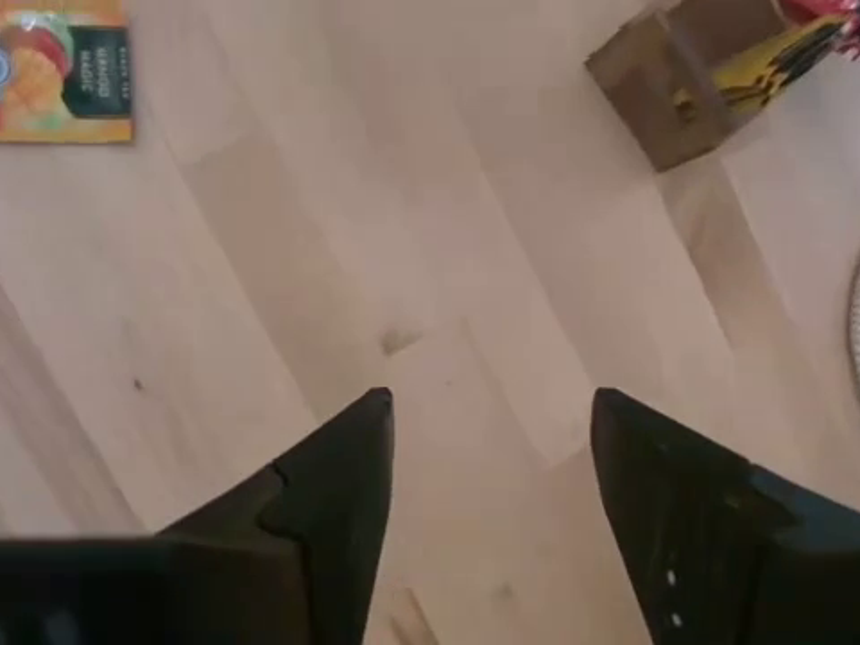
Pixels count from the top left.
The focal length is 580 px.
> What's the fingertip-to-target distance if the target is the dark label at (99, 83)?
27.1 centimetres
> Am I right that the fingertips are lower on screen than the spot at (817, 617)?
No
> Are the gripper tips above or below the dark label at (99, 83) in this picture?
Below
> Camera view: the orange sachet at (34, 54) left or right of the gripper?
Left
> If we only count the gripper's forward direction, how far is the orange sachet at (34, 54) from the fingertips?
19.3 centimetres
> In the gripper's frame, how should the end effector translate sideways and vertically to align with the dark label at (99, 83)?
17.5 centimetres to the left; 6.4 centimetres up
